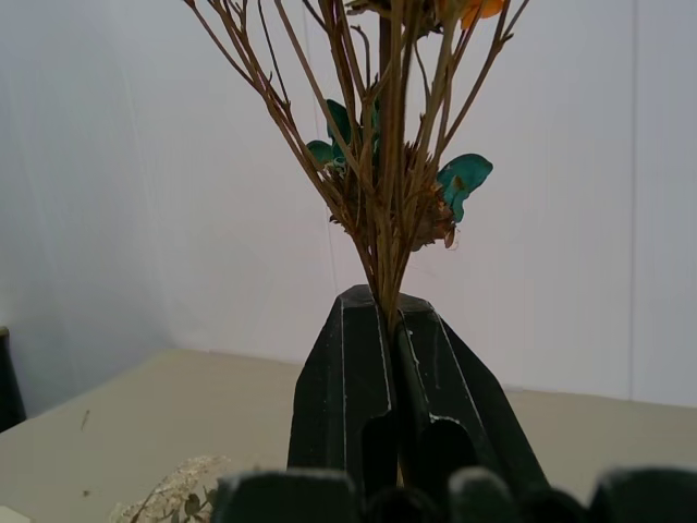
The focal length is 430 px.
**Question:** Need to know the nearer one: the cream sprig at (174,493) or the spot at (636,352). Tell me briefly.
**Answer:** Looks like the cream sprig at (174,493).

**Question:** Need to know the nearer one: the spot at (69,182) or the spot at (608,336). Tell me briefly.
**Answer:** Looks like the spot at (608,336).

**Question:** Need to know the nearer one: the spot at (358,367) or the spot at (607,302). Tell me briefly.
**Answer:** Looks like the spot at (358,367).

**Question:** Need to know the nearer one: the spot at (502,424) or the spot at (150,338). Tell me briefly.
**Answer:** Looks like the spot at (502,424).

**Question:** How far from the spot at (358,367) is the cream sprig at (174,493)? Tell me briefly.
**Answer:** Best guess: 0.356 m.

